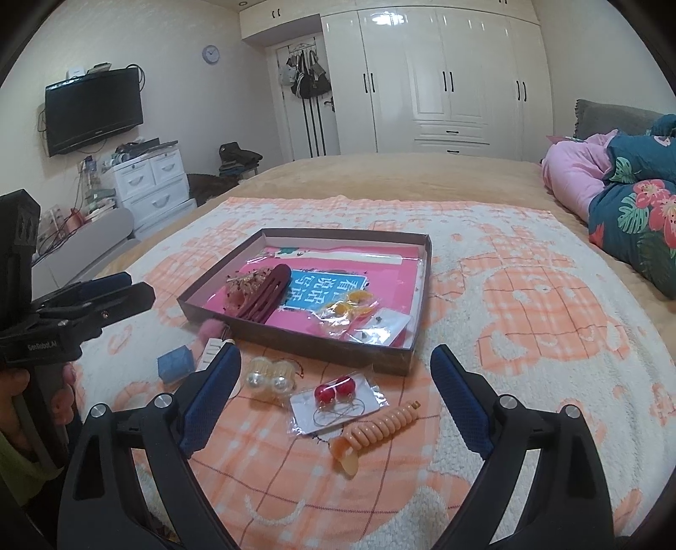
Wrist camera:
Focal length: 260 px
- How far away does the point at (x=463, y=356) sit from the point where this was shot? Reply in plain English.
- 22.1 centimetres, roughly.
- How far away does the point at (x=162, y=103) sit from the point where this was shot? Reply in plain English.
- 139.0 centimetres, roughly.
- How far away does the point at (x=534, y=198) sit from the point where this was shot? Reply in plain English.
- 63.5 centimetres, roughly.
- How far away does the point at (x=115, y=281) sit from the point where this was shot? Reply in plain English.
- 18.3 centimetres, roughly.
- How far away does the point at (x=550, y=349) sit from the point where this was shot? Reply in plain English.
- 19.9 centimetres, roughly.
